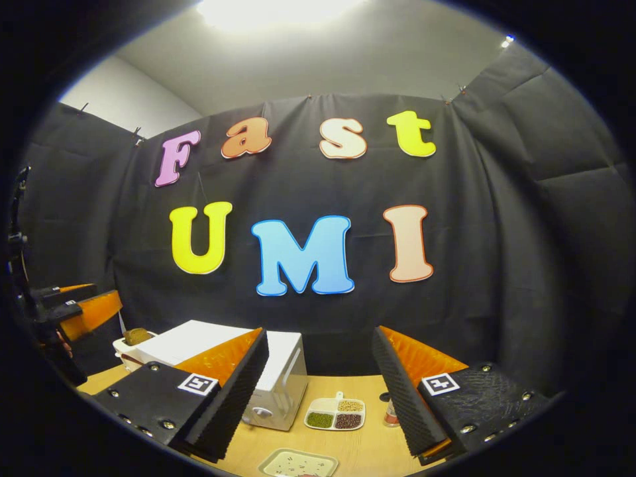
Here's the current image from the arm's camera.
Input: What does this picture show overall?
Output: A two-fingered gripper with orange and black jaws faces a table holding a white appliance and some dishes, with colourful letters on a black curtain behind.
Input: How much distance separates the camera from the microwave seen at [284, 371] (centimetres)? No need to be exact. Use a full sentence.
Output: The microwave seen at [284, 371] appears at a camera distance of 37 cm.
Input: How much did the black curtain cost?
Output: The photo can't tell us that.
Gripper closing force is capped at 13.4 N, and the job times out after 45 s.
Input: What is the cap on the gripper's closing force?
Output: 13.4 N
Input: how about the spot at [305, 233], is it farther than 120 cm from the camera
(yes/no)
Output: No
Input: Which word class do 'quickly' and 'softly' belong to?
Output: Adverbs
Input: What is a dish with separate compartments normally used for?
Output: Keeping different foods apart
